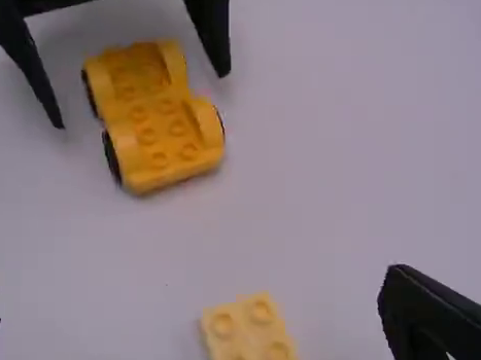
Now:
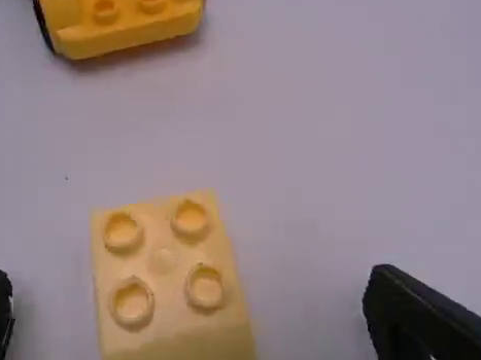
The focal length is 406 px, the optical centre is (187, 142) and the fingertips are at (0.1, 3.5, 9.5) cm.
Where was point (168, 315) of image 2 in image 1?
out of view
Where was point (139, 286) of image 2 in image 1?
[241, 358]
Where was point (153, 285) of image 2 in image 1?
[248, 357]
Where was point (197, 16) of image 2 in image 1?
[220, 156]
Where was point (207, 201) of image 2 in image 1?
[268, 300]
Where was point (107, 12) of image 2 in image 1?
[160, 160]
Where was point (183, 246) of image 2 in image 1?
[259, 330]
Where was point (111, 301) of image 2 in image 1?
out of view
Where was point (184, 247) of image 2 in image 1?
[260, 331]
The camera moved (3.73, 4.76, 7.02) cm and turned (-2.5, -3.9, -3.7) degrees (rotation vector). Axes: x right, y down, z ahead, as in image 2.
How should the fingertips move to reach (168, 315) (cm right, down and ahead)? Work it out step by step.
Same point in image 1: out of view, so can't triangulate
Estimated depth ≈ 8.8 cm
Right of the camera = (x − centre x) × depth / focal length = (168 − 187) × 8.8 / 406 = -0.4 cm
Down from the camera = (y − centre y) × depth / focal length = (315 − 142) × 8.8 / 406 = 3.7 cm
Offset = (right, down, depth) − fingertips = (-0.4, 3.7, 8.8) − (0.1, 3.5, 9.5) = (-0.5, 0.2, -0.7) cm
Between the fingers? yes
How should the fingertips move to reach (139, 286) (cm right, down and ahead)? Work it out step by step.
Same point in image 1: (241, 358)
Lens distortion: small
Without the rotation = (241, 358) rotated by (2.5, 3.9, 3.7) degrees = (254, 342)
Disparity in x = 254 − 139 = 115 px
Pixels from centre = 254 − 187 = 67 px
Depth = (focal length × move right − pixels from centre × move ahead) / disparity = (406 × 3.73 − 67 × 7.02) / 115 = (1514.38 − 470.34) / 115 = 1044.04 / 115 = 9.1 cm
Right of the camera = (x − centre x) × depth / focal length = (139 − 187) × 9.1 / 406 = -1.1 cm
Down from the camera = (y − centre y) × depth / focal length = (286 − 142) × 9.1 / 406 = 3.2 cm
Offset = (right, down, depth) − fingertips = (-1.1, 3.2, 9.1) − (0.1, 3.5, 9.5) = (-1.2, -0.3, -0.4) cm
Between the fingers? yes
